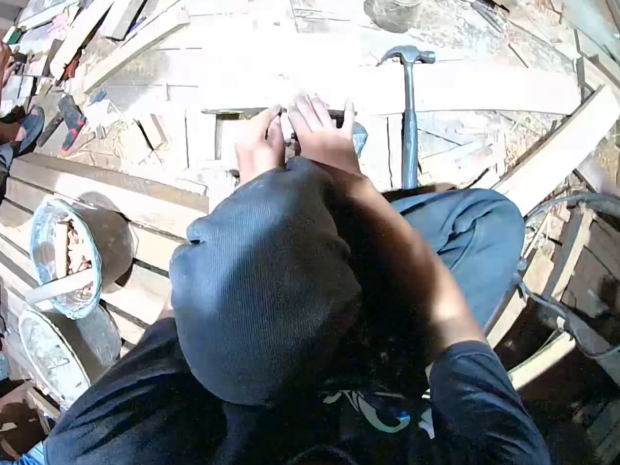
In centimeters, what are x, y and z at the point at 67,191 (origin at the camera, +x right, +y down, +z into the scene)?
(-63.4, -12.2, 59.1)

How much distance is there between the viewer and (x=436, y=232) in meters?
0.404

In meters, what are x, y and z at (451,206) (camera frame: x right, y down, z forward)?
(0.210, -0.039, 0.402)

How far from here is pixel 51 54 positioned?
0.607 m

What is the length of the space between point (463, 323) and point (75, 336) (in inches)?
43.19

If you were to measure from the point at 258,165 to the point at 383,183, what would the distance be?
0.305 m

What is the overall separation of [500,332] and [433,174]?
0.417 meters

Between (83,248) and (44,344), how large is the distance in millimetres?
404

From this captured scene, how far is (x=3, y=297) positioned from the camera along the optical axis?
3.243 feet

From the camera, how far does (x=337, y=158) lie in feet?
1.346

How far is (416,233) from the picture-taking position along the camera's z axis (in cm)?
37.0

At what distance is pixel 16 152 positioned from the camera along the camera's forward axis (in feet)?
2.023

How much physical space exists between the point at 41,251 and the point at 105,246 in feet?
0.684

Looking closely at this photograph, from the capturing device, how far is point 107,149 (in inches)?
27.17

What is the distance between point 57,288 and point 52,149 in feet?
2.083

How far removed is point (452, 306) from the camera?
31.8cm

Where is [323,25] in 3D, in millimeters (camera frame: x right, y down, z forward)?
(52, -477, 566)

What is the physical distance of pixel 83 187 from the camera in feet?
1.915
